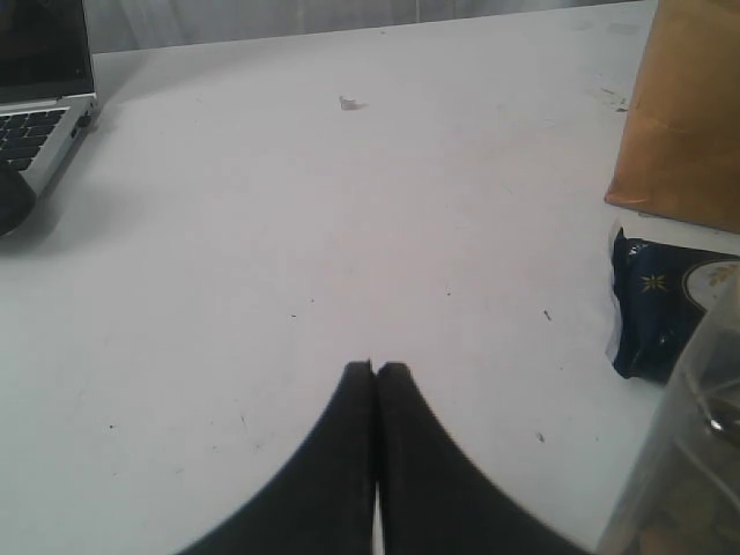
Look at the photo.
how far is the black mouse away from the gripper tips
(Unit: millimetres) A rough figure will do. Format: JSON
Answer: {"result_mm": 372}
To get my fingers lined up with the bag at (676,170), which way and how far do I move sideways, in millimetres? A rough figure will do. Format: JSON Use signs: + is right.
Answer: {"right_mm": 182}
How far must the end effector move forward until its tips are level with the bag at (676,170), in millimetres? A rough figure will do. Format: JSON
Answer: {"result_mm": 237}
